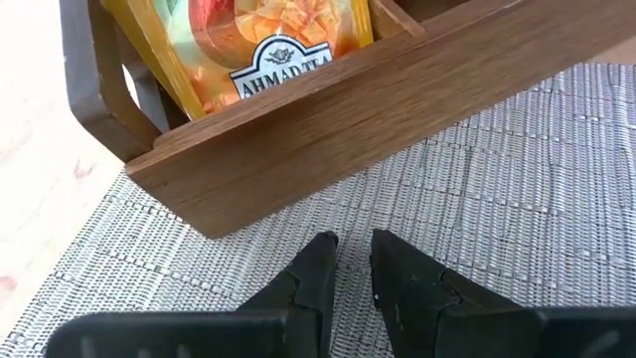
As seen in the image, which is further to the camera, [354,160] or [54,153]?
[54,153]

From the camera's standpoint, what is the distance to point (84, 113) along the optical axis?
6.4 cm

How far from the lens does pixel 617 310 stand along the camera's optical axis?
3.5cm

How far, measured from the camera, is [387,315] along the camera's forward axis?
8.9cm

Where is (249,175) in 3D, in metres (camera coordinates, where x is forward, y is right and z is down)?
(0.089, -0.019, -0.002)

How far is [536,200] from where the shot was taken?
0.327 ft

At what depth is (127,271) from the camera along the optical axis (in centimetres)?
10.5

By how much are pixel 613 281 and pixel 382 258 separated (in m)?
0.06

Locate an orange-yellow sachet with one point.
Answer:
(260, 40)

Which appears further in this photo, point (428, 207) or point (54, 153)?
point (54, 153)

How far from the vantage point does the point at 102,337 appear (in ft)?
0.12

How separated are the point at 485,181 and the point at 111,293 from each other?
126 mm

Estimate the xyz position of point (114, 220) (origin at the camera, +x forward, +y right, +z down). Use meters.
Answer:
(0.115, -0.074, 0.014)

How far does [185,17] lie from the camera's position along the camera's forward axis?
0.09m

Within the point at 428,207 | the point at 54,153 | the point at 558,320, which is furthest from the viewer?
the point at 54,153

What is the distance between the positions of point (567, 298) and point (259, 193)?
0.09m

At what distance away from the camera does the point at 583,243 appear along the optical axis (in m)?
0.09

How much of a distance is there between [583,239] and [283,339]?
0.325ft
